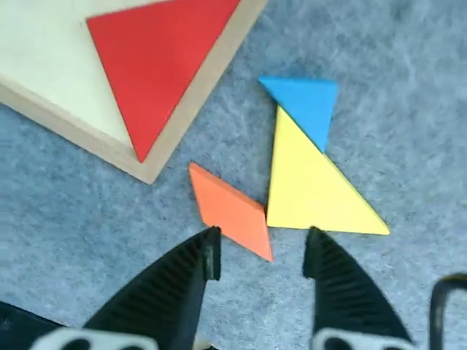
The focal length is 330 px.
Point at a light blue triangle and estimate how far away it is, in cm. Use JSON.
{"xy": [306, 101], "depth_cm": 14.7}
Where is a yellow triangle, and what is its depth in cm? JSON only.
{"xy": [314, 186], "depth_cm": 16.5}
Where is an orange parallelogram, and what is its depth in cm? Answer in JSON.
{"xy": [233, 211], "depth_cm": 17.6}
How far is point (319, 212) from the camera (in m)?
0.17
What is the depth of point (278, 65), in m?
0.15
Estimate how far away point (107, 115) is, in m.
0.16
